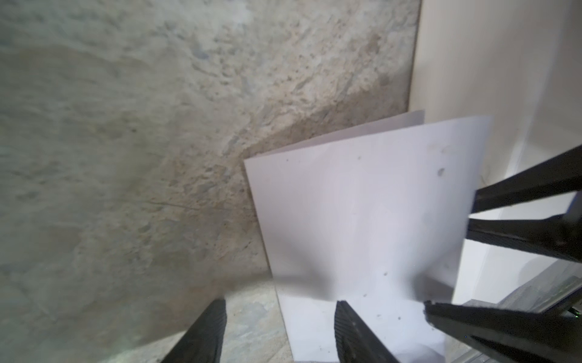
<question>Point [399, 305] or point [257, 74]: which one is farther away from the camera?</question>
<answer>point [399, 305]</answer>
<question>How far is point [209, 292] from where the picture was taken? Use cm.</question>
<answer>8.9</answer>
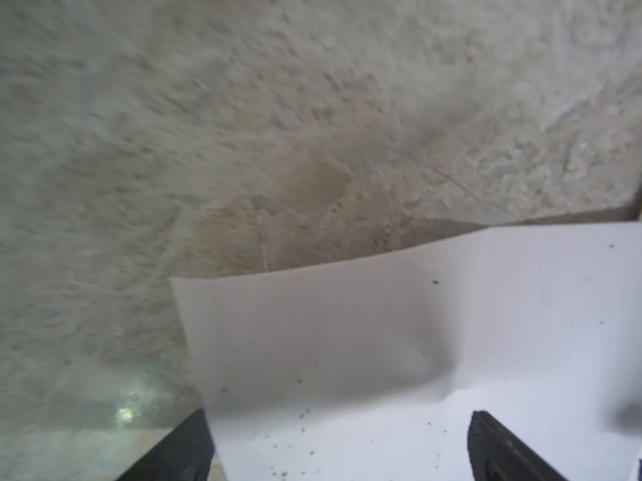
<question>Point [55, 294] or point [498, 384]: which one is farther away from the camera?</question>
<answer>point [498, 384]</answer>
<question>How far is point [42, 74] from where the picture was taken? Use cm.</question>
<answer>6.0</answer>
